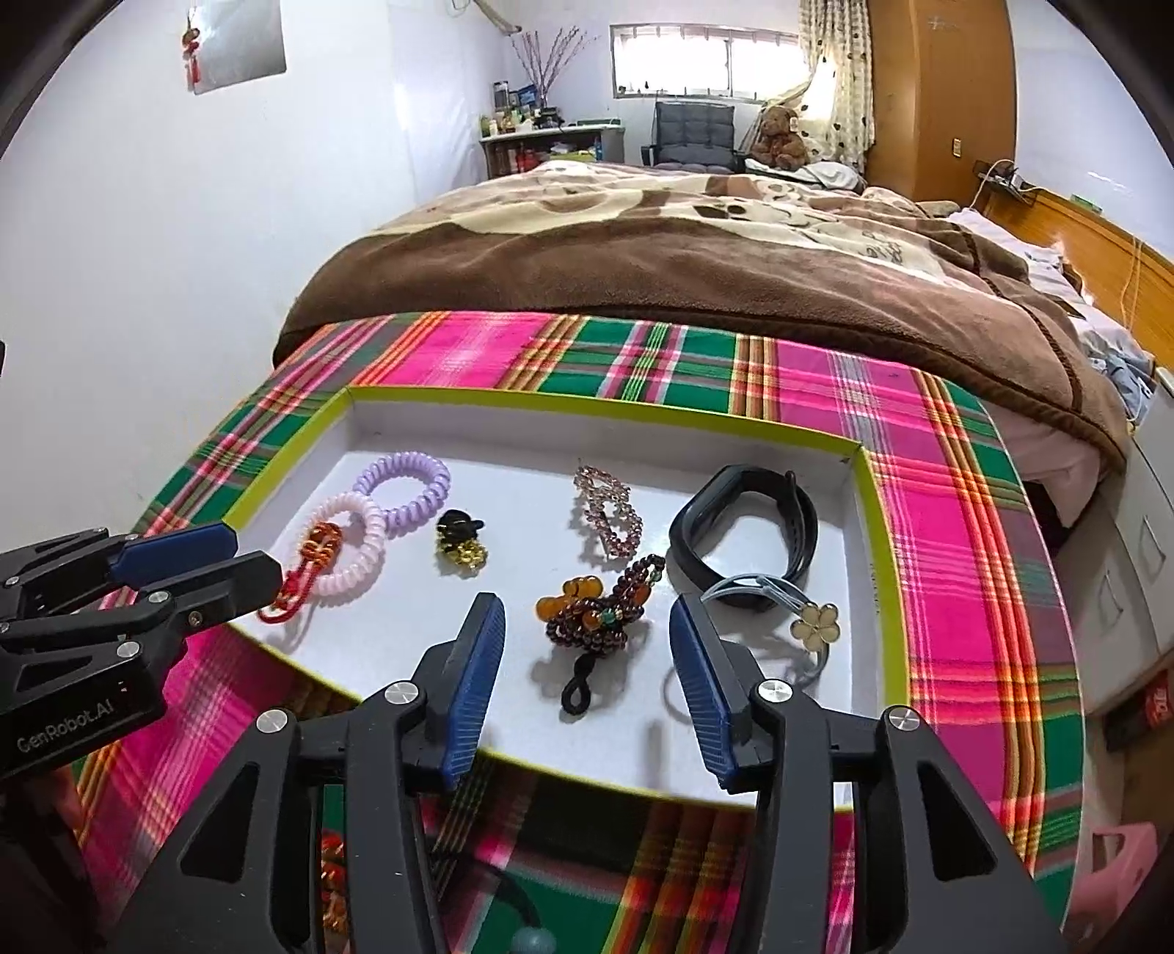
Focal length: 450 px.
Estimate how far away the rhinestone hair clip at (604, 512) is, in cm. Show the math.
Real span ≈ 2.2 cm
Edge pixels: (583, 521), (631, 503)
Span in pixels = √((631 − 583)² + (521 − 503)²) = 51 px
Depth = focal length × real span / span in pixels = 450 × 2.2 / 51 = 19.4 cm
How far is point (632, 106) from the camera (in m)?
1.95
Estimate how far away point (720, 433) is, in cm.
19.2
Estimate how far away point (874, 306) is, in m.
0.51
